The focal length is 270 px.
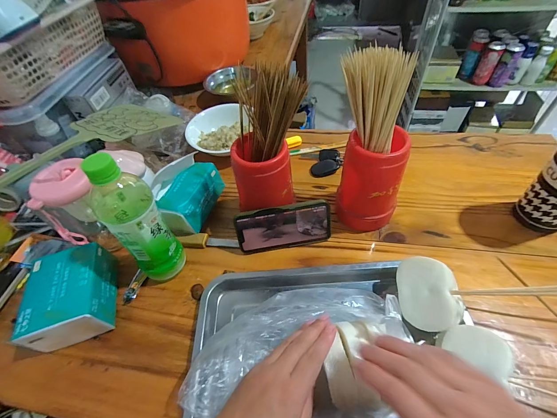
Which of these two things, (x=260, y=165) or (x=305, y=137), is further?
(x=305, y=137)

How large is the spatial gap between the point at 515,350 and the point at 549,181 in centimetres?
23.0

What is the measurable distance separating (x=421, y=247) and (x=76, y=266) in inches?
20.10

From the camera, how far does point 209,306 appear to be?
1.248 ft

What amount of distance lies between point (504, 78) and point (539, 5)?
25.2cm

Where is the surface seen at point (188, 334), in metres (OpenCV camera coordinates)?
(-0.123, 0.171, 0.369)

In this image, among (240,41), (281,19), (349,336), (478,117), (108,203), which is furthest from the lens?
(478,117)

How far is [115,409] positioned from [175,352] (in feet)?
0.29

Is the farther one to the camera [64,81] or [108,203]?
[64,81]

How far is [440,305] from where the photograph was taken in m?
0.31

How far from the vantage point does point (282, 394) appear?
244 mm

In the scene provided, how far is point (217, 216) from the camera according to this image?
517 millimetres

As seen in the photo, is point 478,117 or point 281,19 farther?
point 478,117

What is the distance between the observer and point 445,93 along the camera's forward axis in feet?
4.35

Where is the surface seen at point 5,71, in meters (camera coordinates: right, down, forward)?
(-0.401, -0.202, 0.397)

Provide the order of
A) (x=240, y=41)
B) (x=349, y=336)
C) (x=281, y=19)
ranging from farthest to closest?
(x=281, y=19) → (x=240, y=41) → (x=349, y=336)

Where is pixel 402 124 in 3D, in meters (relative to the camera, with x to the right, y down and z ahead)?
(0.704, -0.482, 1.535)

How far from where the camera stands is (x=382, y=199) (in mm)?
406

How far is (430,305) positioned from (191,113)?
0.58 metres

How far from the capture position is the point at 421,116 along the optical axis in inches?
54.18

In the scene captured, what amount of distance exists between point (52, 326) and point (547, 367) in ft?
1.95

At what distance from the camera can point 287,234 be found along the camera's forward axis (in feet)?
1.40

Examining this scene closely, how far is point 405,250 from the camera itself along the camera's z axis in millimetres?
419
